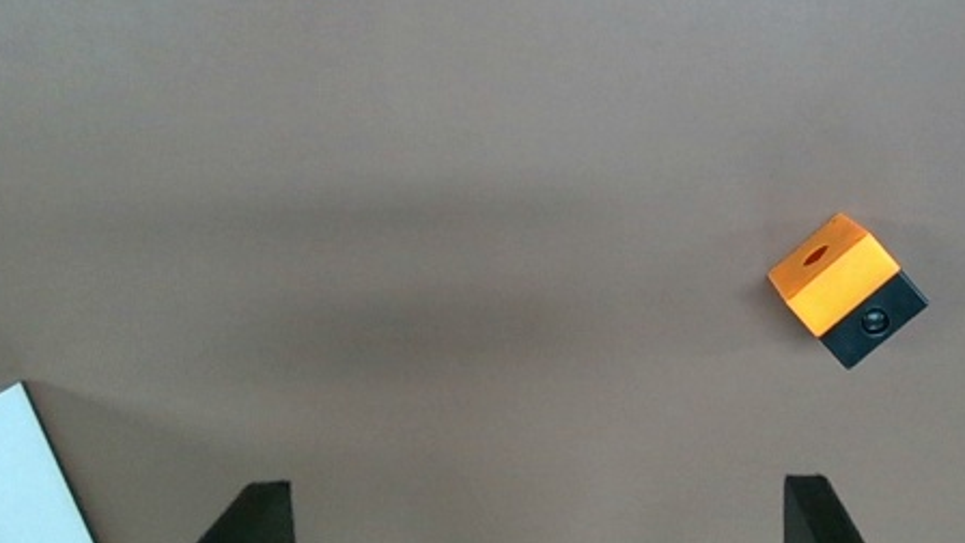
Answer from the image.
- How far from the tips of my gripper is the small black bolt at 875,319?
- 0.439m
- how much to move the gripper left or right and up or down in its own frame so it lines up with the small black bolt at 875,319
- right: 0.201m; down: 0.073m
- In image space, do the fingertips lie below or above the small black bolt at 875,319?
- below
